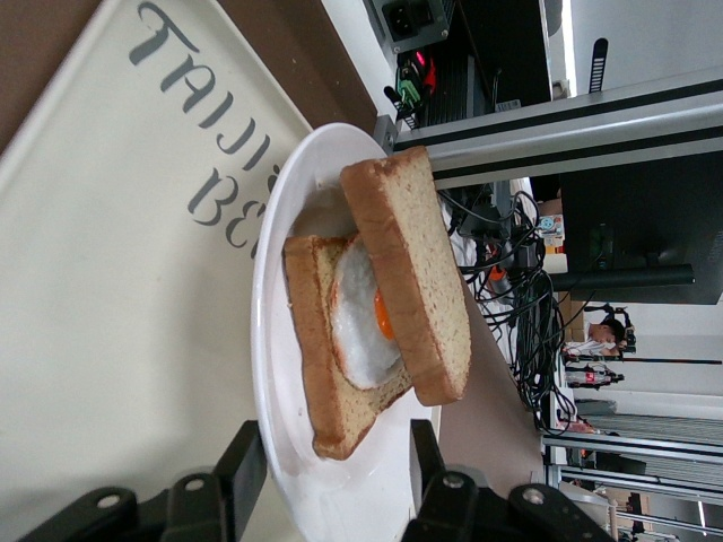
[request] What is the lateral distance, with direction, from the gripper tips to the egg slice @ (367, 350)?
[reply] 11 mm right
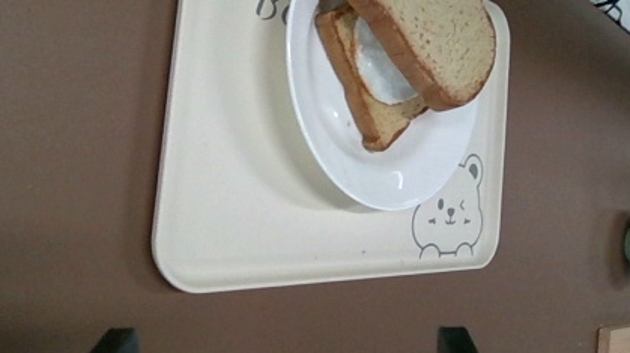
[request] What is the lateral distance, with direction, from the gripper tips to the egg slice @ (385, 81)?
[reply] 56 mm right
